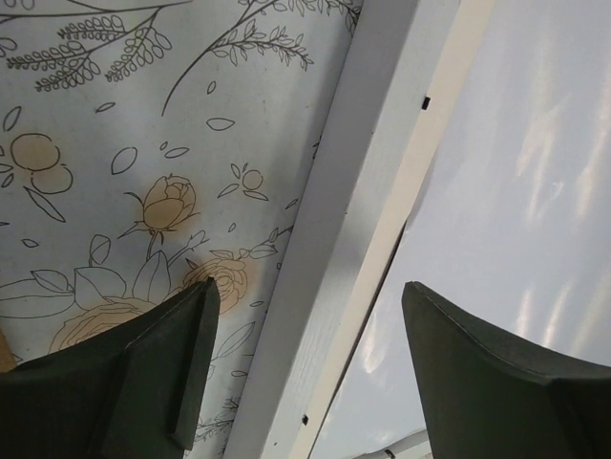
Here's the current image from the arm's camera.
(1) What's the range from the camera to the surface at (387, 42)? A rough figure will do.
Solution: 13 centimetres
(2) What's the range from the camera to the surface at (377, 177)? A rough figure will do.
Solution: 14 centimetres
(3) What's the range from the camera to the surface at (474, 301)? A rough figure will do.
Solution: 26 centimetres
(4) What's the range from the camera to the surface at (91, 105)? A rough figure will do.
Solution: 11 centimetres
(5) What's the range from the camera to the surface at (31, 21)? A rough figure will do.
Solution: 10 centimetres
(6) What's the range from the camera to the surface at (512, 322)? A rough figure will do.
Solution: 29 centimetres
